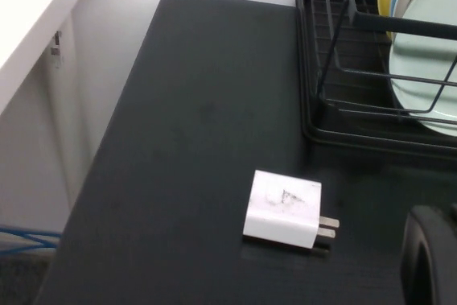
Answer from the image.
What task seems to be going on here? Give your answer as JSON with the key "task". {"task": "possibly getting ready to pick up the plug adapter from the black surface"}
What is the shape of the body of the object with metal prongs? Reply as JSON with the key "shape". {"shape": "roughly square block with rounded edges"}
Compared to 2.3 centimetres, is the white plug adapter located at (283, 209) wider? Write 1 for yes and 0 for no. 1
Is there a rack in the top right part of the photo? Yes, there is a black wire rack there.
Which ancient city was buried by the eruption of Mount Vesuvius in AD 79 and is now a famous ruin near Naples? Pompeii
